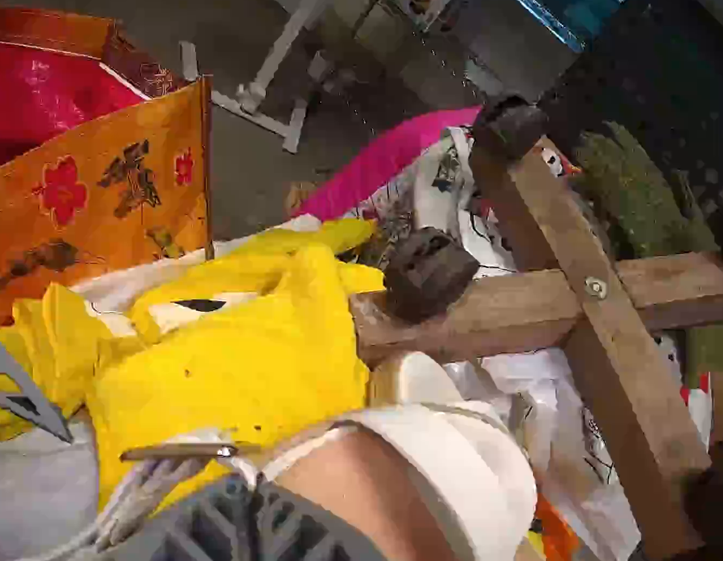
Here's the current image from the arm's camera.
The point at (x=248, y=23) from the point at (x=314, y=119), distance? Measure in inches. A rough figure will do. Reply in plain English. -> Somewhere around 29 inches.
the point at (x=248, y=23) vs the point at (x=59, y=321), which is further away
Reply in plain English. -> The point at (x=248, y=23) is further.
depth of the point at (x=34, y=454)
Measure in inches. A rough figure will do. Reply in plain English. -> I'd say 7 inches.
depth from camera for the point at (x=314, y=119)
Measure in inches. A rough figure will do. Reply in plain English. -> Around 97 inches.
